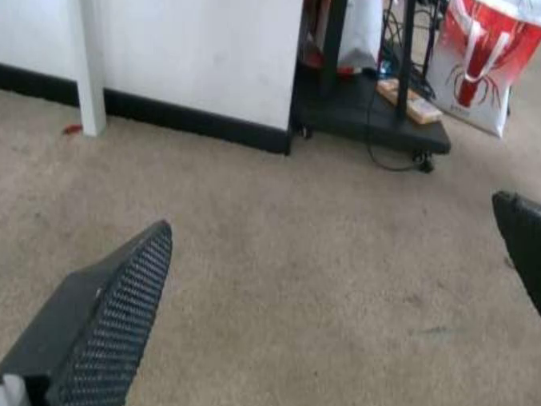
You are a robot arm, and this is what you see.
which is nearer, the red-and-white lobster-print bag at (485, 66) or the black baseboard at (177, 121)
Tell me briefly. The black baseboard, it seems.
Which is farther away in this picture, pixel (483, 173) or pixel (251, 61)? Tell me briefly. Pixel (483, 173), by depth.
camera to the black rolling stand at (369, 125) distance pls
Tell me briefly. It's about 952 mm away.
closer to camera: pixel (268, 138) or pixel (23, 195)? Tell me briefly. Looks like pixel (23, 195).
